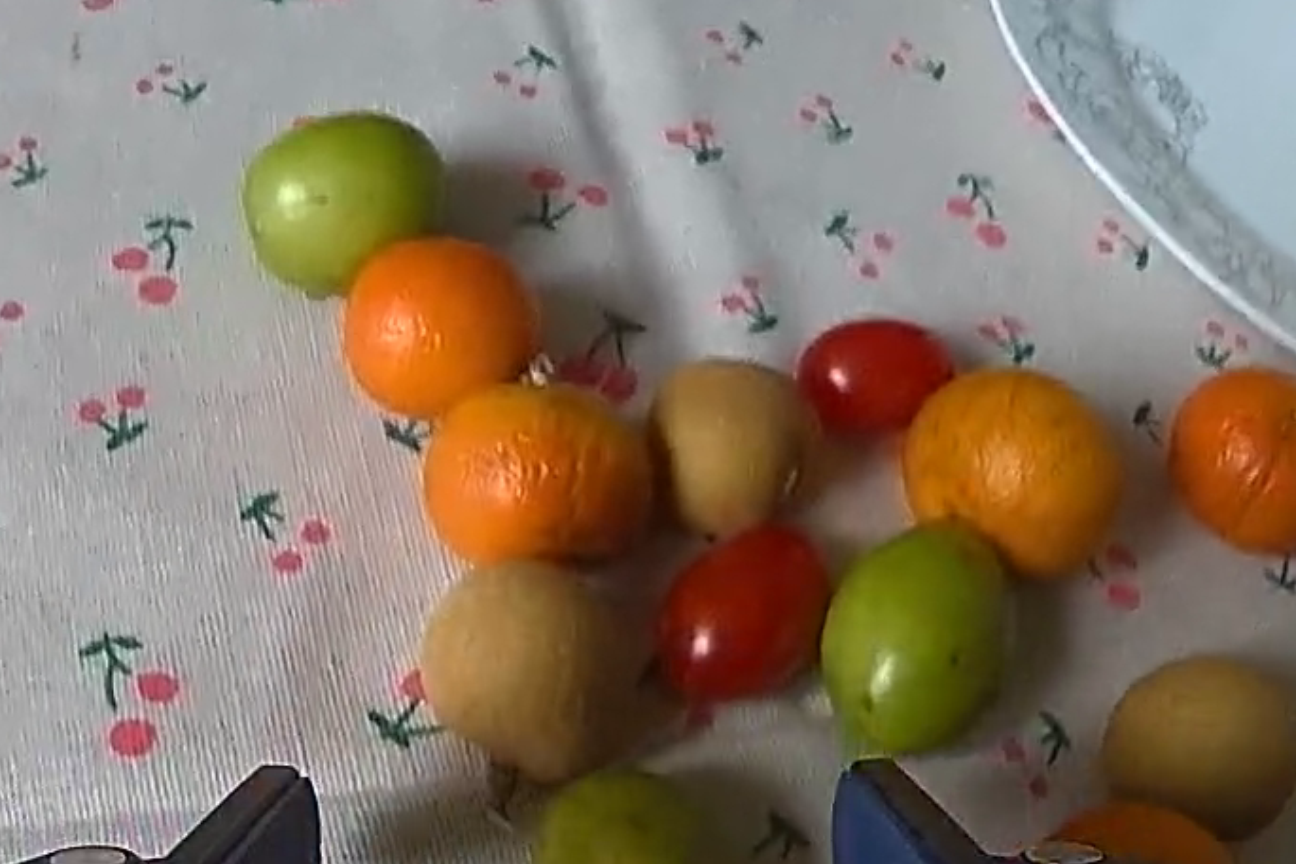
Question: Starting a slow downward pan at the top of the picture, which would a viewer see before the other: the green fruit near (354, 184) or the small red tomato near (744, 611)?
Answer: the green fruit

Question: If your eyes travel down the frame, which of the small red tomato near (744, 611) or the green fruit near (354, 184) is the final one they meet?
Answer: the small red tomato

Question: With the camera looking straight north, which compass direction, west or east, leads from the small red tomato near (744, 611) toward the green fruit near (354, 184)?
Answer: west

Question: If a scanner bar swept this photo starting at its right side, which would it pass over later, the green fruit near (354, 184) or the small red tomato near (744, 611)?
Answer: the green fruit

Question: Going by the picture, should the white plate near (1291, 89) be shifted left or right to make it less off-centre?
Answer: left

